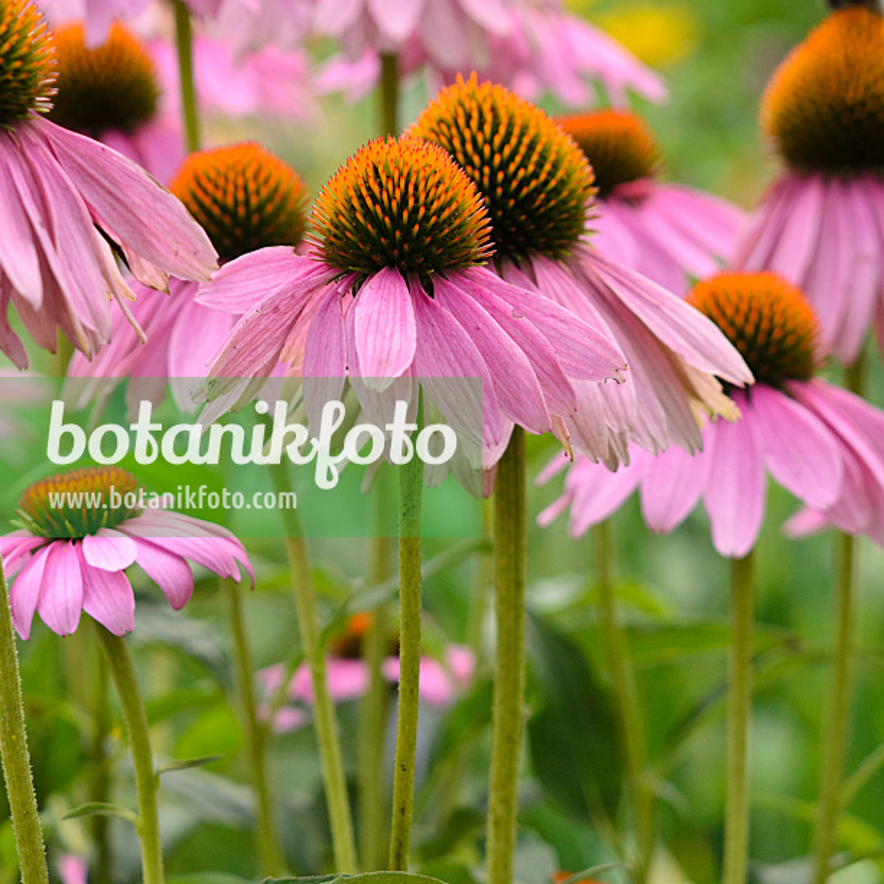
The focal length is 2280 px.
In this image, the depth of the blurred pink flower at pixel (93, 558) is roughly 39.8 cm.
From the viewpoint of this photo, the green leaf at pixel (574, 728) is 53.0 cm away.
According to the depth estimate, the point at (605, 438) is 40.4 cm from the camera.
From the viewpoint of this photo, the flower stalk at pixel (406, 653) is 39.0 cm away.
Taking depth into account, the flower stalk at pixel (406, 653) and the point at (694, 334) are 8.2 cm apart.
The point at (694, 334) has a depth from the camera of 42.5 cm.
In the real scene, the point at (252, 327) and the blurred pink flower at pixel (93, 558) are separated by 4.9 cm, point to point.
